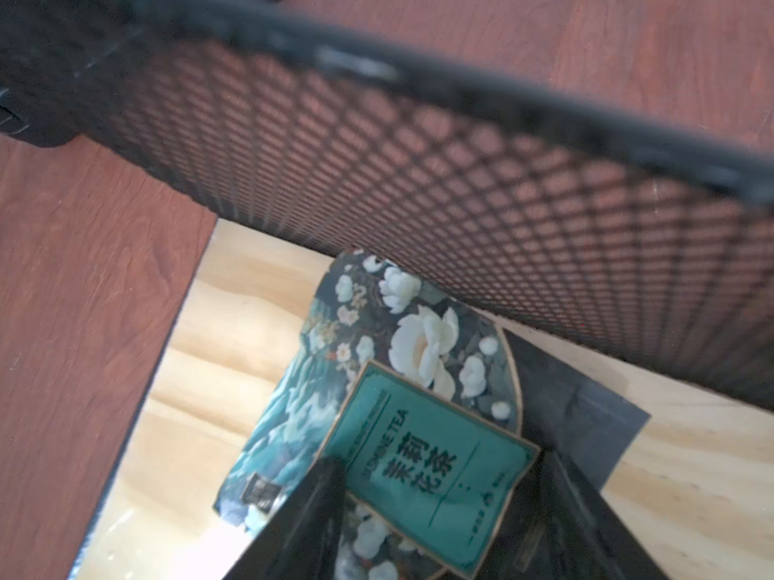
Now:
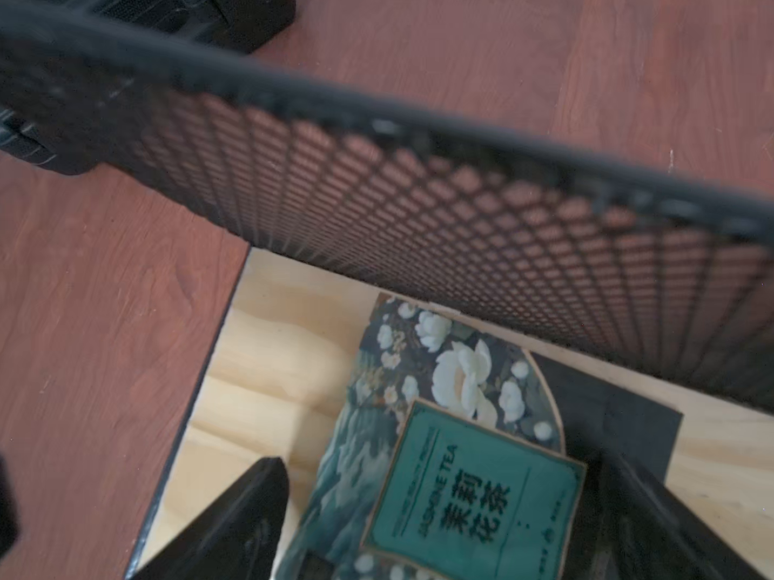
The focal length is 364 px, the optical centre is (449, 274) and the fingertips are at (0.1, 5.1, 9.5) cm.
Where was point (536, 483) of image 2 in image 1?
[483, 456]
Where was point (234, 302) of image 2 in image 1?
[199, 273]
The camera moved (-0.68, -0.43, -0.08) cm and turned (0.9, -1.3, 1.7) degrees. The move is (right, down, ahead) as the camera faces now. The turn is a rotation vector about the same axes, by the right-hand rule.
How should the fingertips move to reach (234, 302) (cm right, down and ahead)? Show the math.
Same point in image 1: (199, 273)
Lens distortion: small
With the camera's turn undone = (199, 273) rotated by (-0.9, 1.3, -1.7) degrees = (211, 286)
Parallax in x = 211 - 234 = -23 px
Pixels from centre = 211 - 449 = -238 px
Depth = (focal length · move right - pixels from centre · move ahead) / parallax = (364 · (-0.68) - (-238) · (-0.08)) / (-23) = (-247.52 - 19.04) / (-23) = -266.56 / (-23) = 11.6 cm
Right of the camera = (x - centre x) · depth / focal length = (234 - 449) · 11.6 / 364 = -6.9 cm
Down from the camera = (y - centre y) · depth / focal length = (302 - 274) · 11.6 / 364 = 0.9 cm
From the fingertips = (right, down, depth) - fingertips = (-6.9, 0.9, 11.6) - (0.1, 5.1, 9.5) = (-7.0, -4.2, 2.1) cm
Between the fingers? no
